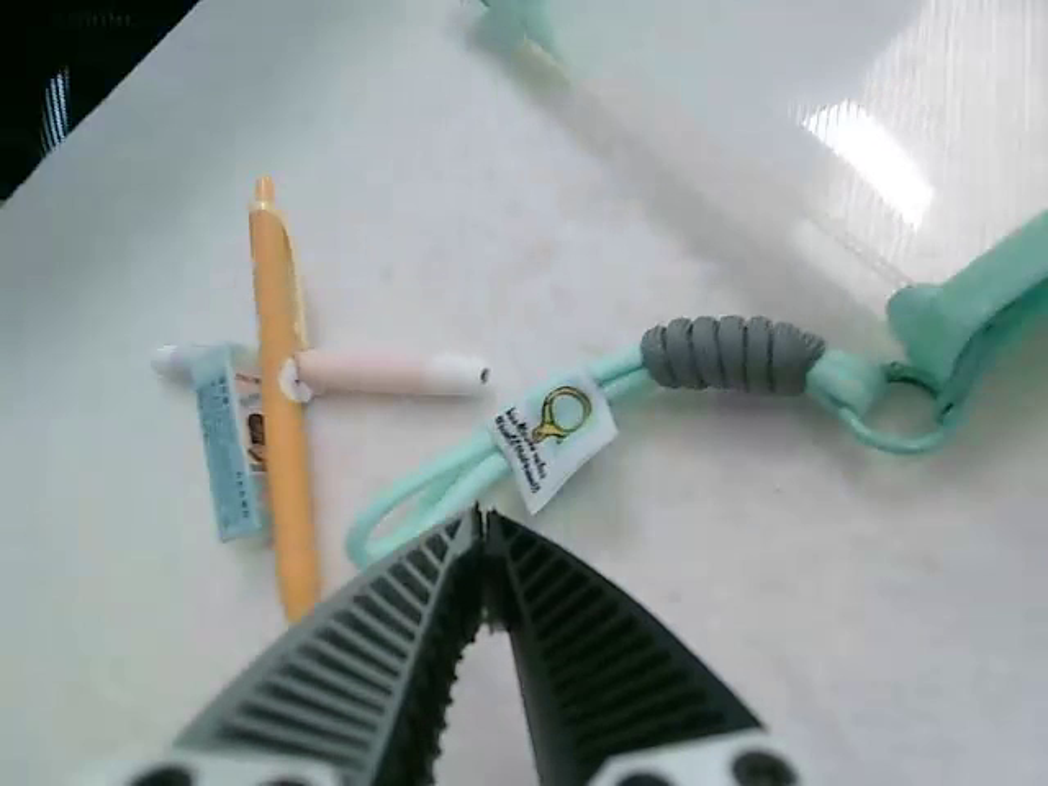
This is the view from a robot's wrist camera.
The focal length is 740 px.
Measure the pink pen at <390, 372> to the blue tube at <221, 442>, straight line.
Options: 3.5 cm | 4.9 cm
4.9 cm
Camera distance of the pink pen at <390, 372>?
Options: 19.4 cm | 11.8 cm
19.4 cm
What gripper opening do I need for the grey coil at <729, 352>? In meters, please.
0.015 m
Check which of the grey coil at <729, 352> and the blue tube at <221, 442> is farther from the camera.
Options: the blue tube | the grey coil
the blue tube
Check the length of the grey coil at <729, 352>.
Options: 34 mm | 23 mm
34 mm
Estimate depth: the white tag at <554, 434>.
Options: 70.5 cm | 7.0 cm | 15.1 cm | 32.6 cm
15.1 cm
